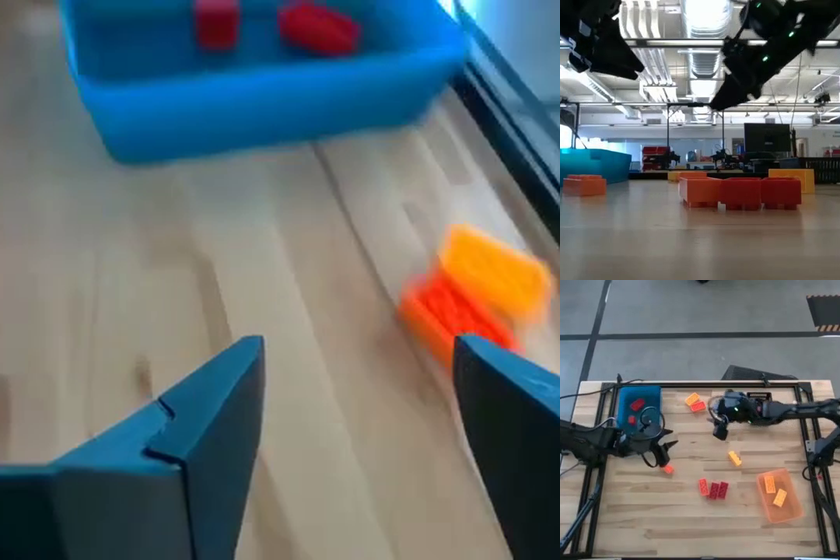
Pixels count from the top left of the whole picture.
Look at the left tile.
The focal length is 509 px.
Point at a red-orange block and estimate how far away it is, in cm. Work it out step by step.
Position in the image: (447, 308)
Edge pixels: (431, 349), (479, 305)
Size in pixels = sqrt((479 - 431)^2 + (349 - 305)^2) = 65 px
Physical size: about 3.6 cm
Distance = focal length * physical size / size in pixels = 509 * 3.6 / 65 = 28.2 cm
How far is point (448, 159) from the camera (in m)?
0.374
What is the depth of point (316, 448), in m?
0.247
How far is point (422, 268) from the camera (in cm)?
31.6
